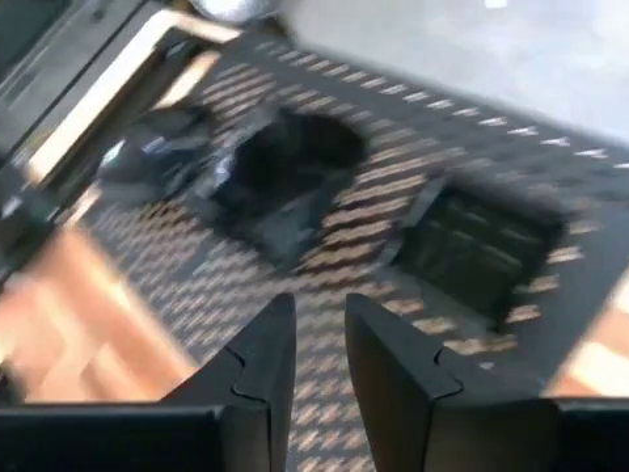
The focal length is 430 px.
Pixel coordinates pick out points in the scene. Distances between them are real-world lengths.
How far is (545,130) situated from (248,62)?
220 mm

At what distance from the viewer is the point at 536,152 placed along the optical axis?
214 millimetres

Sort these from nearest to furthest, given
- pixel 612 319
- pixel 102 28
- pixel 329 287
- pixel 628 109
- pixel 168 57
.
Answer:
1. pixel 329 287
2. pixel 612 319
3. pixel 168 57
4. pixel 628 109
5. pixel 102 28

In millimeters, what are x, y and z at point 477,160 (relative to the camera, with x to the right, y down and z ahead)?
(83, -39, 225)

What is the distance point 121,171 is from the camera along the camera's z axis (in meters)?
0.295

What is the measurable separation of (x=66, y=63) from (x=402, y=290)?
3158 millimetres

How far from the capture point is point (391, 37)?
1619 mm

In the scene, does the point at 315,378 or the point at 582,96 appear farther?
the point at 582,96

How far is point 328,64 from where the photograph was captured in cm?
29.6

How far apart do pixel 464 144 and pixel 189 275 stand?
0.577 ft

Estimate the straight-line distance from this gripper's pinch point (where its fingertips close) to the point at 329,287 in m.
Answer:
0.112

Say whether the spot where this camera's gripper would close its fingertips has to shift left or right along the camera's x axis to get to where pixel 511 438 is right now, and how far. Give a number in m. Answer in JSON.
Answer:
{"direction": "right", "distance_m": 0.017}

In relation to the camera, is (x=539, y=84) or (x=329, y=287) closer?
(x=329, y=287)

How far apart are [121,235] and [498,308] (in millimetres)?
249

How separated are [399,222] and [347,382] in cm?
8.3

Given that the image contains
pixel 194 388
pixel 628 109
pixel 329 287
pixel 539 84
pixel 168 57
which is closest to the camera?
pixel 194 388

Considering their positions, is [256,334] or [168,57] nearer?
[256,334]

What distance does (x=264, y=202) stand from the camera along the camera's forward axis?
0.859 feet

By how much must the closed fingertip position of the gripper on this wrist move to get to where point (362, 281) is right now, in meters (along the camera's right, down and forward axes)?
(0.021, 0.004, 0.107)

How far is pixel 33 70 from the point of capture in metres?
2.782

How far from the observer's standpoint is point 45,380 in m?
0.452

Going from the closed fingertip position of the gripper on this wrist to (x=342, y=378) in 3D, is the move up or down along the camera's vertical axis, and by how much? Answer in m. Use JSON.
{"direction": "down", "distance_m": 0.048}

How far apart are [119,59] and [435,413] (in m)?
0.765

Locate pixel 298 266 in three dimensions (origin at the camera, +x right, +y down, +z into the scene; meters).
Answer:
(-0.009, 0.017, 0.233)

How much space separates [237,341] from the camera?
7.5 cm

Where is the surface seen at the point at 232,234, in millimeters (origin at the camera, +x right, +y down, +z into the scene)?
(-51, -1, 261)

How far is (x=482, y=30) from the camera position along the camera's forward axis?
1.458 m
